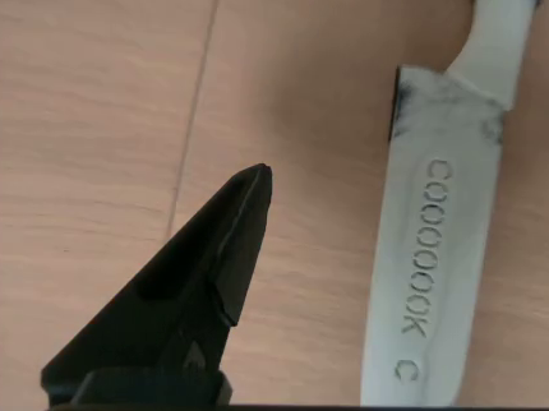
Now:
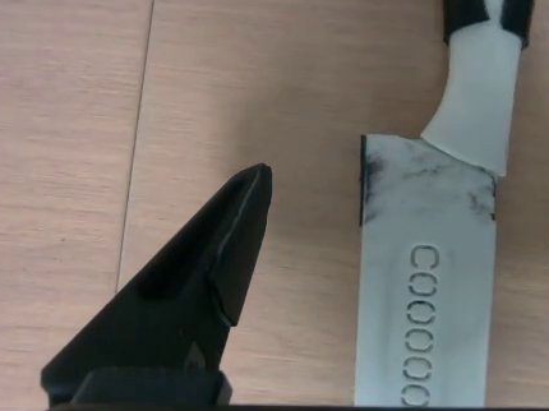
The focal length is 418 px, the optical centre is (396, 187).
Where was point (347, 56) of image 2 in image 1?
[389, 4]
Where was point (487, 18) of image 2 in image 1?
out of view
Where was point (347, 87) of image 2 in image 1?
[387, 30]
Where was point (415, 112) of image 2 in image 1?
[441, 56]
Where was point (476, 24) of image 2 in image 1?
out of view
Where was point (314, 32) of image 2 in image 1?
out of view
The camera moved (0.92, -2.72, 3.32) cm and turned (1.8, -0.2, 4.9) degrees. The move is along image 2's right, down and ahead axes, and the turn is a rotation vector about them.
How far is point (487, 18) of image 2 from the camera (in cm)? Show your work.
Match in image 1: out of view, so can't triangulate
Depth ~ 13.9 cm
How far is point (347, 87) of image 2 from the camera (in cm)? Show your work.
Match in image 1: (387, 30)
Lens distortion: small
Corrected for the turn = (387, 30) rotated by (-1.8, 0.2, -4.9) degrees = (376, 46)
Disparity in y = 46 - 87 = -41 px
Pixels from centre = 46 - 187 = -141 px
Depth = (focal length * move down - pixels from centre * move ahead) / disparity = (418 * (-2.72) - (-141) * 3.32) / (-41) = (-1136.96 - (-468.12)) / (-41) = -668.84 / (-41) = 16.3 cm
